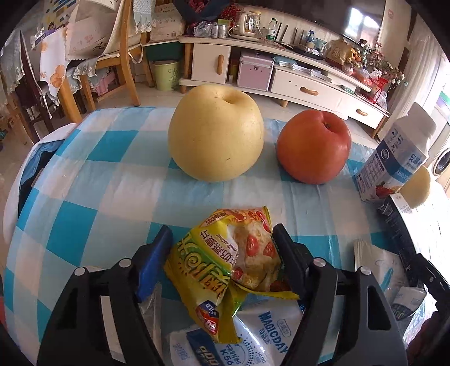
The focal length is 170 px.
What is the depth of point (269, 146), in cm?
19.2
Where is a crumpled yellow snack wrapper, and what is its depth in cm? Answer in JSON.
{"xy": [228, 259], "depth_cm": 8.5}
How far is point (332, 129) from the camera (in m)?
0.125
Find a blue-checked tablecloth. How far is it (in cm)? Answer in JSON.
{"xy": [93, 174], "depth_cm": 14.7}
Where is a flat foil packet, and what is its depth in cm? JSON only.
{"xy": [149, 310], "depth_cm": 8.3}
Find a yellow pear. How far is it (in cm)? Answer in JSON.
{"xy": [216, 132], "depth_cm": 10.7}
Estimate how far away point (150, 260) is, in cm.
7.6
